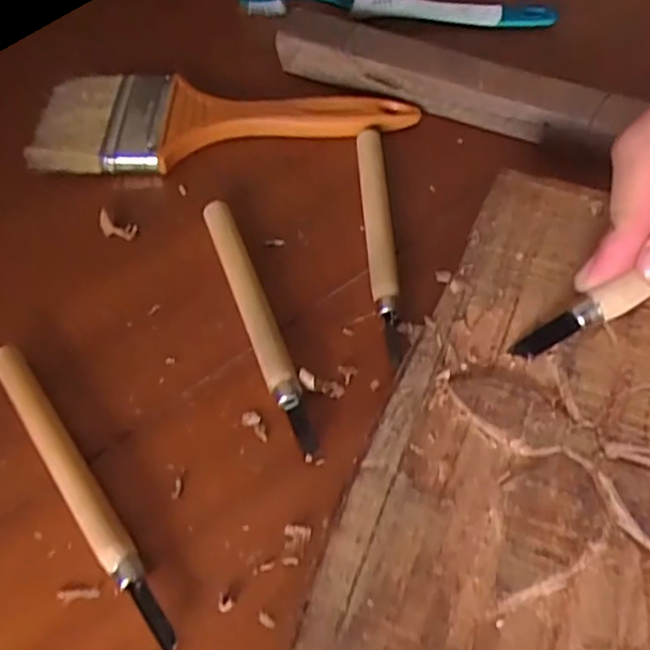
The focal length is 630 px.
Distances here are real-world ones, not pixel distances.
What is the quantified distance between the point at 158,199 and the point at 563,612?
243mm

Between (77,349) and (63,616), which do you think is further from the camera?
(77,349)

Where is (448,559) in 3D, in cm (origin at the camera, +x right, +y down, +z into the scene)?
(3.2, 6.2, 16.7)

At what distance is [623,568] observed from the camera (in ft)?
0.534

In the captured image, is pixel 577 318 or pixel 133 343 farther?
pixel 133 343

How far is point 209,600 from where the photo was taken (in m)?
0.200

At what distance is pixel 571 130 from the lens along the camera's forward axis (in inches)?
11.61

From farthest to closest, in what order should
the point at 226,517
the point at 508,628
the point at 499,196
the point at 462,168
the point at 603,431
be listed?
the point at 462,168 → the point at 499,196 → the point at 226,517 → the point at 603,431 → the point at 508,628

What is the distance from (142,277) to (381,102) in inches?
5.87

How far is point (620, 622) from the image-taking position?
0.156m

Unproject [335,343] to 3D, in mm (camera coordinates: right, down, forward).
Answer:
(4, 7, 252)

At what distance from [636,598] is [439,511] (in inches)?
2.04

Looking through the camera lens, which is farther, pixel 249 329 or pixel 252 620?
pixel 249 329

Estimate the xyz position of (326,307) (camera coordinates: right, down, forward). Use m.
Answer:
(0.001, -0.007, 0.262)

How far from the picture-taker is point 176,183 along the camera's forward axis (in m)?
0.309

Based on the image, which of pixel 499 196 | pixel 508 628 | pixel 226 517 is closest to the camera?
pixel 508 628

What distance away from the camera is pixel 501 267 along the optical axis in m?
0.221

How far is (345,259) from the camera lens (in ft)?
0.911

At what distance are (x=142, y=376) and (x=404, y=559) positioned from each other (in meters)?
0.131

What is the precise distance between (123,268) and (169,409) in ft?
0.252

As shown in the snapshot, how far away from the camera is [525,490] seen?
0.175m

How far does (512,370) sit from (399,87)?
7.40 inches

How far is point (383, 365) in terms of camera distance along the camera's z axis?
0.809 feet
